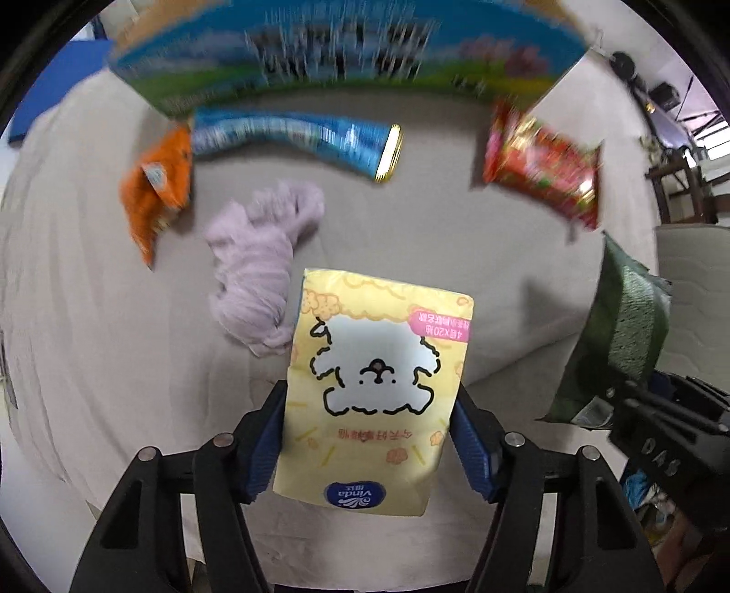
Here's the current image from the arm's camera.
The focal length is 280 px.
Operator: Camera distance of the orange packet near column 154, row 200? In meters, please.
Robot: The orange packet near column 154, row 200 sits about 0.155 m away.
Operator: Can you estimate how far the beige cloth near column 410, row 227 is from the red floral snack bag near column 542, row 168? In meters, please.
Robot: Looks like 0.115 m.
Operator: Which of the point at column 576, row 434 and the yellow tissue pack near column 378, row 383 is at the front, depth-wise?
Robot: The yellow tissue pack near column 378, row 383, it seems.
Operator: please estimate depth for the point at column 344, row 308
In meters, please.
Robot: The camera is 0.097 m from the point at column 344, row 308.
Operator: how far away is the red floral snack bag near column 542, row 168 from the camera in this shot
In meters, please.
Robot: I'd say 0.157 m.
Operator: Please tell me the depth of the blue tube pack near column 297, row 136 as seen from the camera. In meters, please.
Robot: It's roughly 0.160 m from the lens.
Operator: Report the point-to-point distance between the blue tube pack near column 297, row 136 and the yellow tissue pack near column 378, row 383. In meters, please.
Robot: Around 0.166 m.
Operator: Need the farther of the lilac crumpled cloth near column 259, row 269 and the point at column 303, row 510 from the camera.
Robot: Looks like the point at column 303, row 510.
